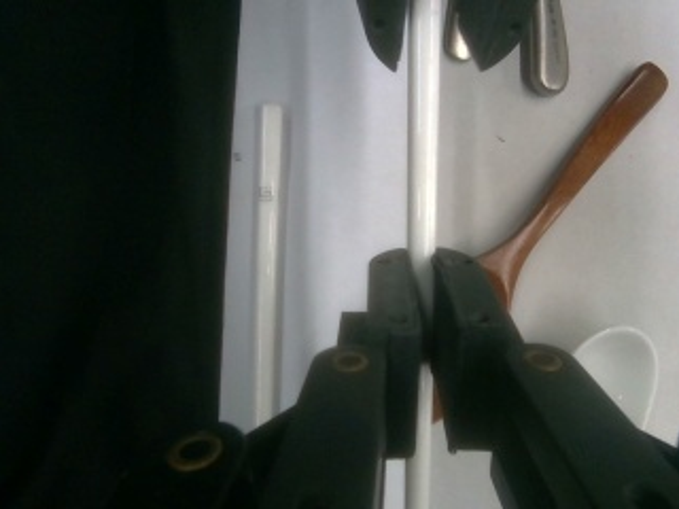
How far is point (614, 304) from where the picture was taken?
0.179 m.
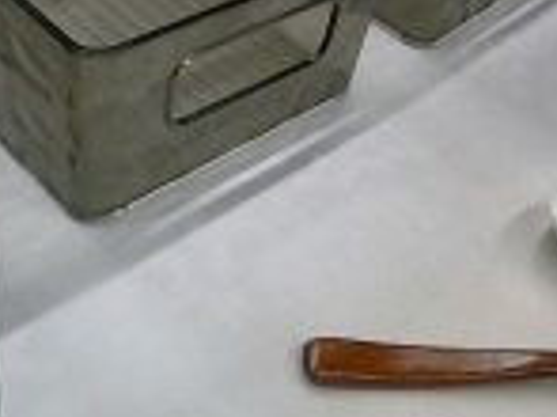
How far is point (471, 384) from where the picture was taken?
0.276 m.
